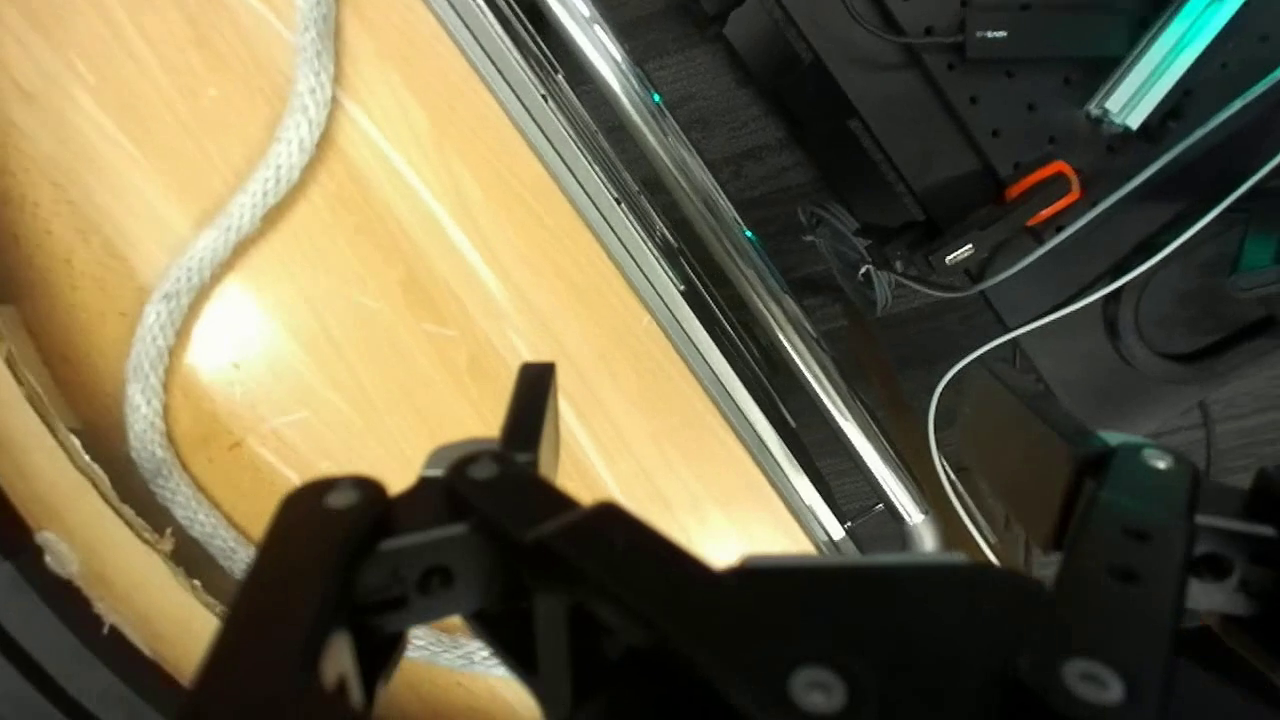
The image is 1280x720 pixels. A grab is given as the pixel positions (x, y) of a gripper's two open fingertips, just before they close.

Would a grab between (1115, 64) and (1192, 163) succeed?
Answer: No

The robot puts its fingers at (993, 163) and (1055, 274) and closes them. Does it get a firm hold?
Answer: Yes

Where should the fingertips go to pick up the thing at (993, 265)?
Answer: [[1023, 157], [1073, 243]]

